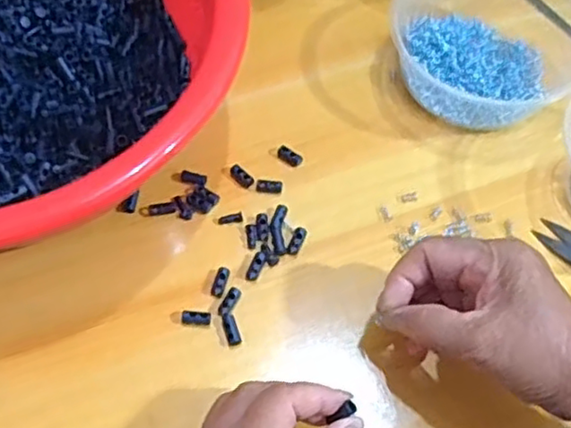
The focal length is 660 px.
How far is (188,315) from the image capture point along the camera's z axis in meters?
0.412

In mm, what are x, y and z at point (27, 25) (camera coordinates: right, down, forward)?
(-179, -131, 441)

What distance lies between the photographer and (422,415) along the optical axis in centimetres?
39.9

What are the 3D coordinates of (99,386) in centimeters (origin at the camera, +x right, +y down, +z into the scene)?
(-11.3, 10.4, 39.0)

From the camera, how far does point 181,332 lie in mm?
411

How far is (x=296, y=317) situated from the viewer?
42.2 centimetres

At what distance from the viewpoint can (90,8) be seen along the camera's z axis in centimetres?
47.5

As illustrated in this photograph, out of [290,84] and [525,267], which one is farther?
[290,84]

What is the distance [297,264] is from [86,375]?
0.495ft

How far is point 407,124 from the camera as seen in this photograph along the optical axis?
1.653 feet

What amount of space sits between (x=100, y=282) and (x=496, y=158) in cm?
29.2

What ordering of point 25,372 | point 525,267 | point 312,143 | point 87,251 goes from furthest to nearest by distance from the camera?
point 312,143 → point 87,251 → point 25,372 → point 525,267

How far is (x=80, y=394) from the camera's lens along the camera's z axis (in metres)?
0.387

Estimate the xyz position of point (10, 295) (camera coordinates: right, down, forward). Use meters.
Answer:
(-0.179, 0.053, 0.415)

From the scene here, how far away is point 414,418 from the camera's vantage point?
0.398 meters

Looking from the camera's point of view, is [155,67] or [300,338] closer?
[300,338]

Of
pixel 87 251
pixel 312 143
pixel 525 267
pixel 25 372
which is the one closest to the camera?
pixel 525 267

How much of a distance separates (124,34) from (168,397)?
0.265 metres

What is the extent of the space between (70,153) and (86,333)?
0.125m

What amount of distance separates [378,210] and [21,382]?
0.259m

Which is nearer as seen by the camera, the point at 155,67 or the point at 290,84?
the point at 155,67

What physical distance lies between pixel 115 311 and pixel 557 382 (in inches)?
10.11

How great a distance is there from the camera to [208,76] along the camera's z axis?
38.3 cm
